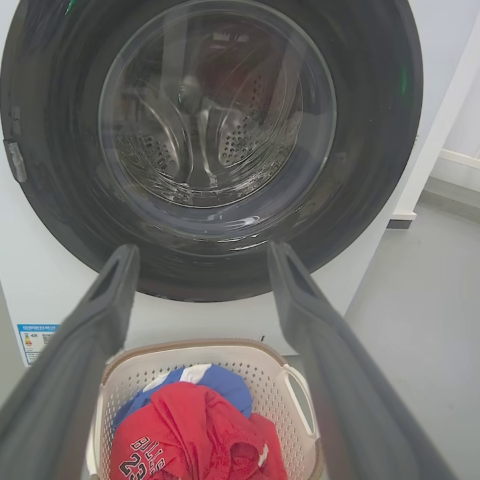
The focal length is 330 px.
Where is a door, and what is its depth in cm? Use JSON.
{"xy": [60, 200], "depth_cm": 40.4}
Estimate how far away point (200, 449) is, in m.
0.436
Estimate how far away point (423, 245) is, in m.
1.250
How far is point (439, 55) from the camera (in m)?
0.405
